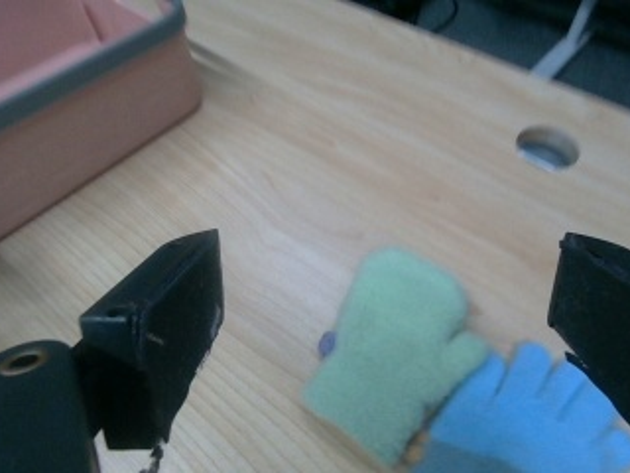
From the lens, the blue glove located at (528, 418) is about 21.4 centimetres away.
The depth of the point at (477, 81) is 39.2 centimetres.
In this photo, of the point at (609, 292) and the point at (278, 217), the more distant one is the point at (278, 217).
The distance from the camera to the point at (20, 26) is 40.9 centimetres.
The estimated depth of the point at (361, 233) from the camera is 30.0 centimetres.
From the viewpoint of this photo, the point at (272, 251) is 29.7 centimetres away.
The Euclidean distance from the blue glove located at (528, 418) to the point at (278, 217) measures 20.1 centimetres.
